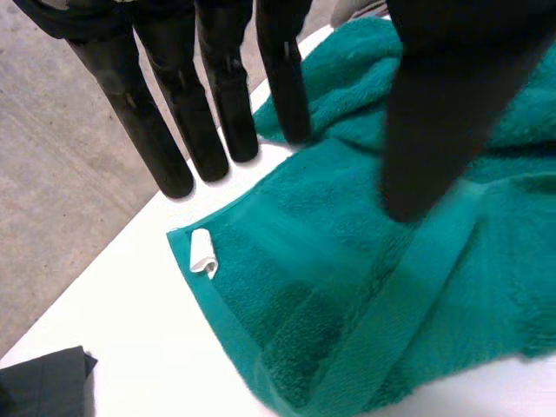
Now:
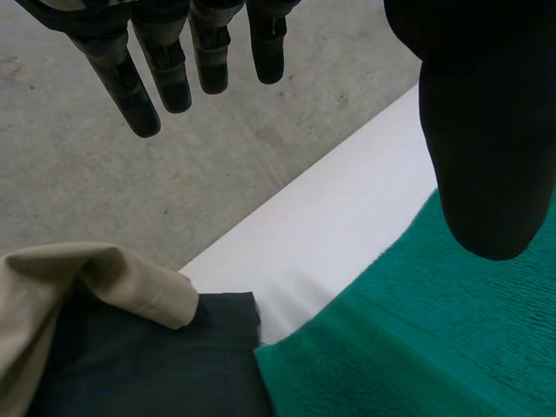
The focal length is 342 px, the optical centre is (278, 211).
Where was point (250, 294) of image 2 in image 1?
[79, 348]
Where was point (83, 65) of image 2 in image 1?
out of view
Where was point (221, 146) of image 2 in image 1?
[48, 184]
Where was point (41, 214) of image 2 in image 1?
out of view
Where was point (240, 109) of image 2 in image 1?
[63, 140]
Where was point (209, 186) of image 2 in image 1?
[43, 231]
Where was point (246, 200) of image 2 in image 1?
[94, 237]
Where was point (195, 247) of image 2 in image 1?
[39, 303]
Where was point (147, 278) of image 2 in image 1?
out of view
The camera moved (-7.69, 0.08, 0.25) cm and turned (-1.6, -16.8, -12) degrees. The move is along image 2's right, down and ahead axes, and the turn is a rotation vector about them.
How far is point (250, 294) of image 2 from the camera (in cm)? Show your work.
In image 1: (79, 348)
Lens distortion: small
Without the rotation = (79, 348) rotated by (1.6, 16.8, 12) degrees = (178, 293)
Disparity in x = 178 - 250 = -72 px
Pixels from centre = 178 - 278 = -100 px
Depth = (focal length * move right - pixels from centre * move ahead) / disparity = (342 * (-7.69) - (-100) * 0.25) / (-72) = (-2629.98 - (-25)) / (-72) = -2604.98 / (-72) = 36.2 cm
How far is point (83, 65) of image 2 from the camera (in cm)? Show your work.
In image 1: out of view, so can't triangulate
Depth ~ 53.7 cm
